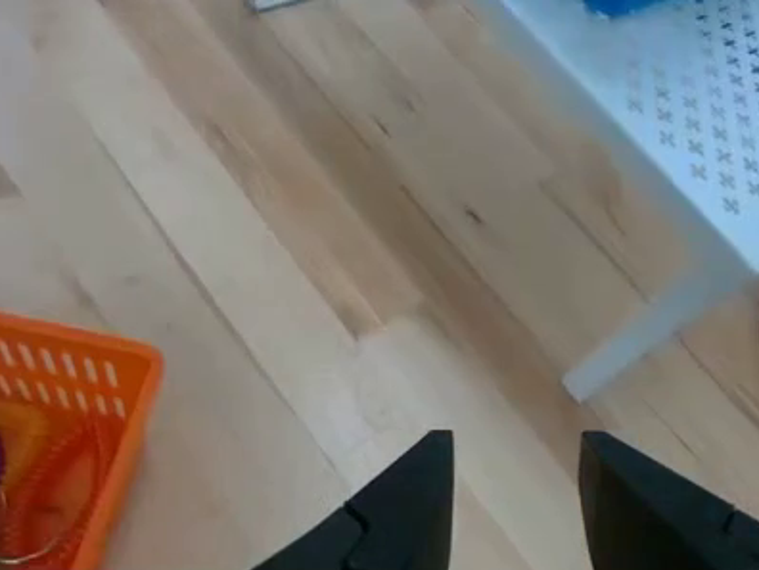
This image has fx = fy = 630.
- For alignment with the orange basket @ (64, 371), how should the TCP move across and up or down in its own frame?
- Shift 156 mm left and 32 mm down.
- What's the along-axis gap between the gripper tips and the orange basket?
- Approx. 113 mm.
